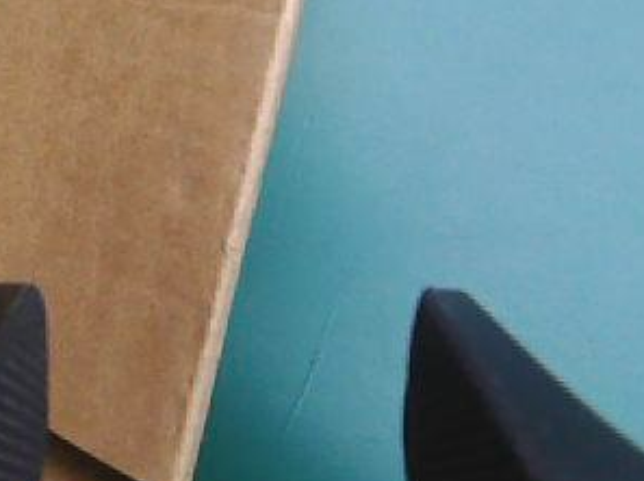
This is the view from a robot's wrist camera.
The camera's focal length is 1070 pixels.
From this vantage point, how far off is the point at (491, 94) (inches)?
Around 11.5 inches.
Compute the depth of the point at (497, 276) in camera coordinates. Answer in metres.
Maybe 0.297 metres.
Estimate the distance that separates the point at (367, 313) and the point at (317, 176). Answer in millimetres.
~39 millimetres
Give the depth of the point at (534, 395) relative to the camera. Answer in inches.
Approximately 3.9 inches.
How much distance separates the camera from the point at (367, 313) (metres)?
Looks like 0.295 metres.
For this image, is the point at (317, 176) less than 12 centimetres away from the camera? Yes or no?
no
